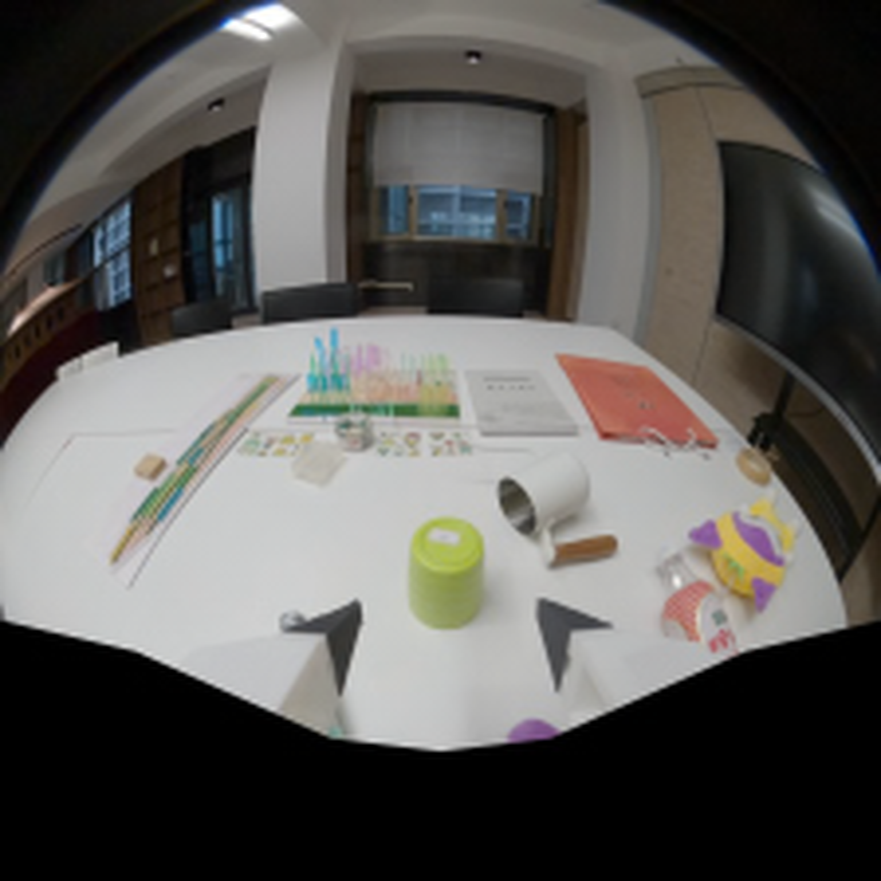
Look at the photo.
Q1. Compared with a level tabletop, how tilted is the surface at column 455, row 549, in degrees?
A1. 2 degrees.

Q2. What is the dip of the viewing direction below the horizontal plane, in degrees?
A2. 35 degrees.

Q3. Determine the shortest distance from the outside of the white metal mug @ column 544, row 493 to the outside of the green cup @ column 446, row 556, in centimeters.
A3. 9 cm.

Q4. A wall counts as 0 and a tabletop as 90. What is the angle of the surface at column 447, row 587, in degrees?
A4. 6 degrees.

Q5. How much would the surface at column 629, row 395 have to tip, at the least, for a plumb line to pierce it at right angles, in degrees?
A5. 1 degree.

